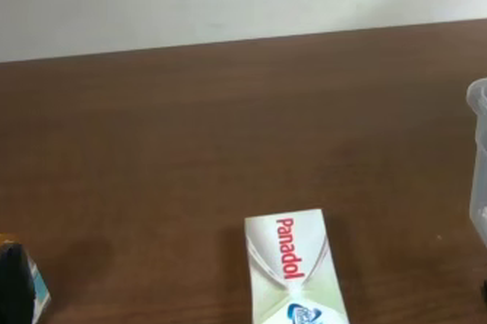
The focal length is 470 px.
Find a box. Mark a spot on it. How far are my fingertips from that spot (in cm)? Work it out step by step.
Where the fingertips would meet: at (259, 267), depth ≈ 9.5 cm
Box: at (300, 314), depth ≈ 23.9 cm
Ahead = object depth - fingertip depth = 23.9 - 9.5 = 14.4 cm
Right of the fingertips ≈ 1.9 cm
Down from the fingertips ≈ 7.5 cm
Total distance = √(ahead² + right² + down²) = √(14.4² + 1.9² + 7.5²) = 16.3 cm
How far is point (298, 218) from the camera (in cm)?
29.6
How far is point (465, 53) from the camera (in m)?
0.543
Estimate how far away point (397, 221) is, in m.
0.327
